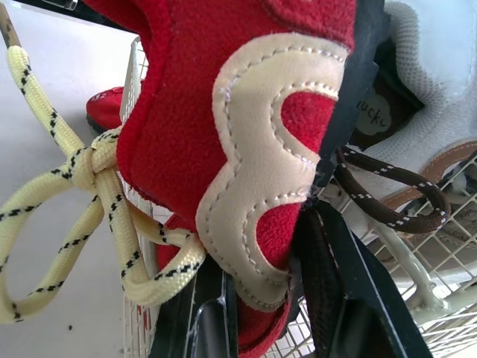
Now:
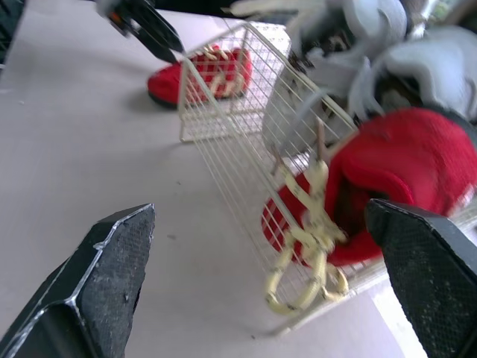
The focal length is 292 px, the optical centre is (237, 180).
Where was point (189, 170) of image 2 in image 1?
hidden
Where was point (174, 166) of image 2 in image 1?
hidden
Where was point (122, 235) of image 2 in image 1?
on the gripper
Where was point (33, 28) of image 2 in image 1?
out of view
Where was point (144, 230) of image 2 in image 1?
on the gripper
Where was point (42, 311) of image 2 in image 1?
on the gripper
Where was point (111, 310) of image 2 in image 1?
on the gripper
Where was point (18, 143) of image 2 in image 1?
out of view
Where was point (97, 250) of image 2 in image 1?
on the gripper
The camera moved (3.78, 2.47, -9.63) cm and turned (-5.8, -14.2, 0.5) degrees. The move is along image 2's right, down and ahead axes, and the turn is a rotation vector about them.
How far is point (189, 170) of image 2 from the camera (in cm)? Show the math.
Match in image 1: hidden, so can't triangulate
Depth by eye: about 32.9 cm
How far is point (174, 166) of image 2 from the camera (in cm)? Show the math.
Match in image 1: hidden, so can't triangulate
Depth by eye: about 32.9 cm
